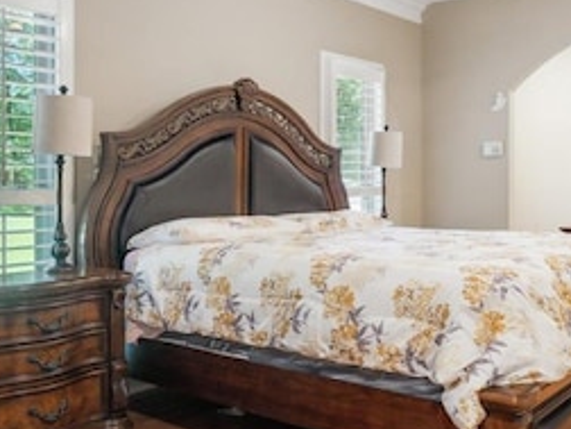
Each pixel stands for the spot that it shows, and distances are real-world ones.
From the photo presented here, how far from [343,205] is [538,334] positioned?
292 centimetres

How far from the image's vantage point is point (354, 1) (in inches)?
223

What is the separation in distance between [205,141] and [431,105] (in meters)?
3.03

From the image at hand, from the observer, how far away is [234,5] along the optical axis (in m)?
4.63

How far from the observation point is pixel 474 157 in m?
6.22

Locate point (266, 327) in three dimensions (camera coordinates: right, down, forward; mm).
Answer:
(-75, 473, 2941)

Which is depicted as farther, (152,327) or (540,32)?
(540,32)

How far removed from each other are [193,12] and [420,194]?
10.2 ft

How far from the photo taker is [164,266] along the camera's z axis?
11.2 feet

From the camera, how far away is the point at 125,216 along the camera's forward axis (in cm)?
379

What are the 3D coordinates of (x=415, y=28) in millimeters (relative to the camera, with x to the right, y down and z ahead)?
(1258, -1790, 6426)

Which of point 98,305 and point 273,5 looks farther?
point 273,5

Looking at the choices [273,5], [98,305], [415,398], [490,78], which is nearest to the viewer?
[415,398]

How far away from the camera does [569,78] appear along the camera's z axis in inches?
302

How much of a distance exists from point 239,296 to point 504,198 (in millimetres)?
3722

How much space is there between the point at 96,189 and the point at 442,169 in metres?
3.73

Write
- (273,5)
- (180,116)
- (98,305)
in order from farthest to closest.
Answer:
(273,5)
(180,116)
(98,305)

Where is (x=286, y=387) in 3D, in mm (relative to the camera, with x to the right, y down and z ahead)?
(12, 726, 2962)

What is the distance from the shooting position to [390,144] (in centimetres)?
548

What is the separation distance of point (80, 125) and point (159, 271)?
792mm

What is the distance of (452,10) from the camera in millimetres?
6270

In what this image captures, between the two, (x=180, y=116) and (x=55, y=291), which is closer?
(x=55, y=291)

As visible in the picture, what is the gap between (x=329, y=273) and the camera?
2.79 metres
